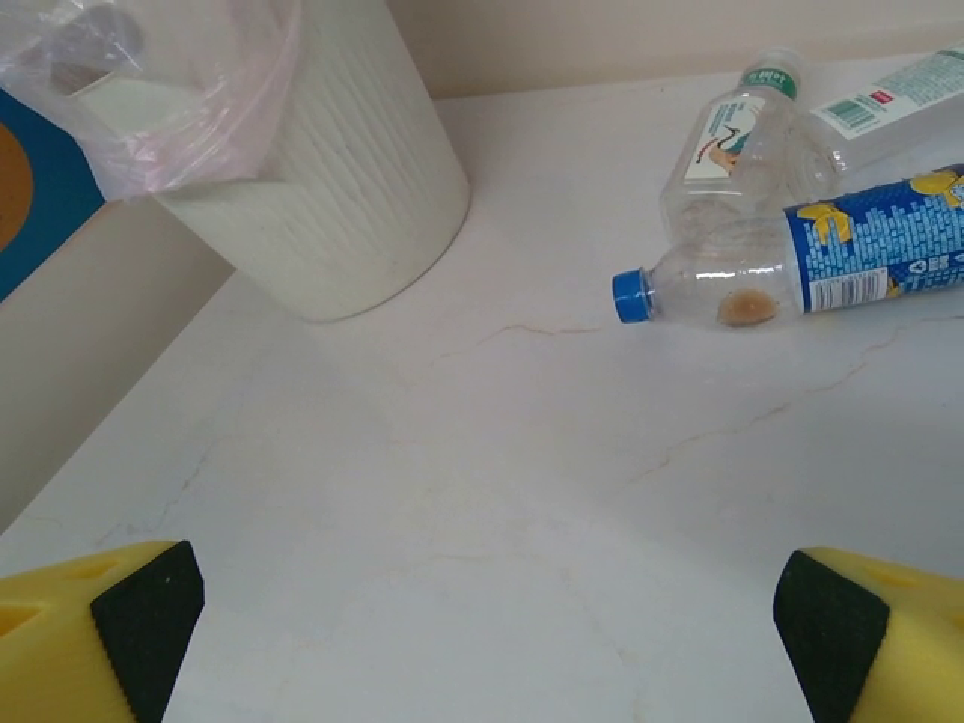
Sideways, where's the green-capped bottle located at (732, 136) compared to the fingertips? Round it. 6 inches right
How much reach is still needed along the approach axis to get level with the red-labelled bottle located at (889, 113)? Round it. roughly 10 inches
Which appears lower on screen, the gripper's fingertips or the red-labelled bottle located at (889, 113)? the gripper's fingertips
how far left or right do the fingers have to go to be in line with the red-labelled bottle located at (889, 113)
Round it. 8 inches right
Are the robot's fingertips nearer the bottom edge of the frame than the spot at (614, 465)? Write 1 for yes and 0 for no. 1
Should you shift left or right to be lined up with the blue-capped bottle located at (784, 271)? right
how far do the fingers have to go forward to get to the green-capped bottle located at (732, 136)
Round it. roughly 12 inches
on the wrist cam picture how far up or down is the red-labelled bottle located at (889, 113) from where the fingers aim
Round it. 2 inches up
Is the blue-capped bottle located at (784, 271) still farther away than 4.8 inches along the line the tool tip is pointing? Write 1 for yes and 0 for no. 1
